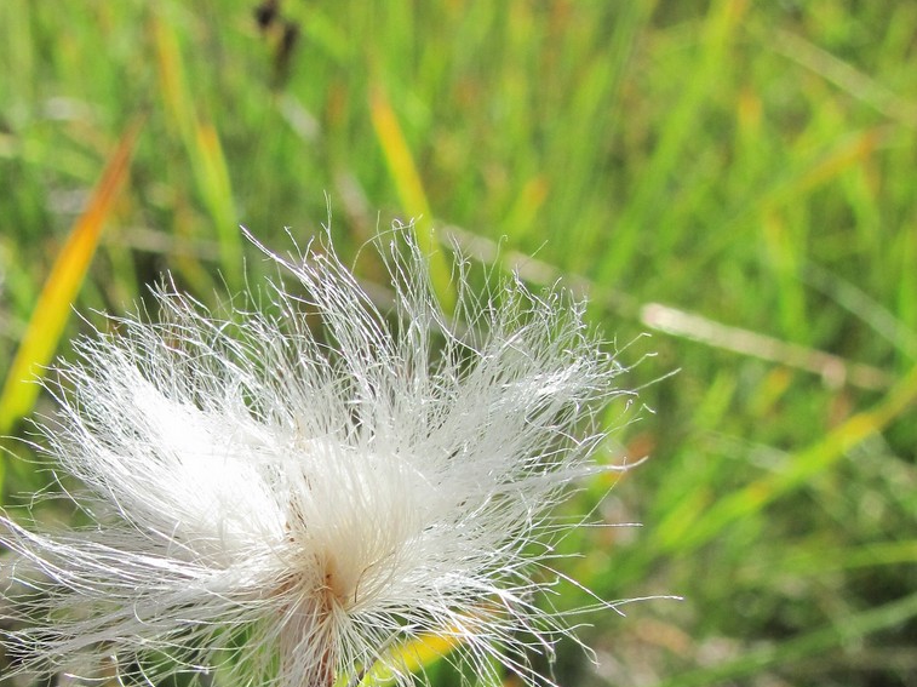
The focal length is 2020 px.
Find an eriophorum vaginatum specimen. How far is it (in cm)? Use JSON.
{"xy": [313, 509], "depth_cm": 11.4}
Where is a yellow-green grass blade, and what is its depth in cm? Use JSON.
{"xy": [1, 423], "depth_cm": 18.7}
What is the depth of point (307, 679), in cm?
11.5
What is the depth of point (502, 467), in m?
0.121
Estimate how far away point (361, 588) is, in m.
0.117
